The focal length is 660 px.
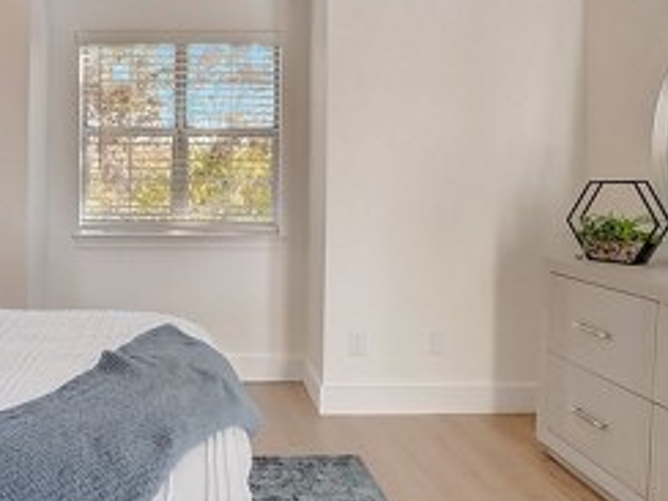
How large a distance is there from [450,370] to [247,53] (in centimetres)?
202

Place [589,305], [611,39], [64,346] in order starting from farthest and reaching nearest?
[611,39]
[589,305]
[64,346]

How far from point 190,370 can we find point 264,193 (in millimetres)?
2292

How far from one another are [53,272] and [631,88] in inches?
120

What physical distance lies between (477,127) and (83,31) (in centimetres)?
218

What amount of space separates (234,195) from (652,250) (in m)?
1.99

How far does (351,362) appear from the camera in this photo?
3477mm

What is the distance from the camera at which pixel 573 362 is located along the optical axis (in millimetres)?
2954

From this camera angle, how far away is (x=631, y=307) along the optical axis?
2.64 m

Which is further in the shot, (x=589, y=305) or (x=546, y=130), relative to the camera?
(x=546, y=130)

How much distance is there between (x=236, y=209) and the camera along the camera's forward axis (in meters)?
3.75

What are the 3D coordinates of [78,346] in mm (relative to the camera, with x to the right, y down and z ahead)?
(-724, 270, 1754)

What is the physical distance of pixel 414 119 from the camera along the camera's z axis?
3447 millimetres

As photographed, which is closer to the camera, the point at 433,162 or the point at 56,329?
the point at 56,329

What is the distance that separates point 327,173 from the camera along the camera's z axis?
337 centimetres

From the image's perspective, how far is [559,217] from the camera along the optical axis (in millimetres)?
3650

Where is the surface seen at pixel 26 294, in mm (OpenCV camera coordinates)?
(-1545, 224, 3053)

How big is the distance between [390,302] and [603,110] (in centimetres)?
138

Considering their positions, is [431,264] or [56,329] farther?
[431,264]

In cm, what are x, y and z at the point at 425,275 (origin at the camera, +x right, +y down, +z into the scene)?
(42, 11, 354)

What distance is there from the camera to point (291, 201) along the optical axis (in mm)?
3814

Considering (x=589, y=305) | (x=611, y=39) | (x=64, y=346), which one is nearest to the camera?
(x=64, y=346)

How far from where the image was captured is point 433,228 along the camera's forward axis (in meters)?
3.52
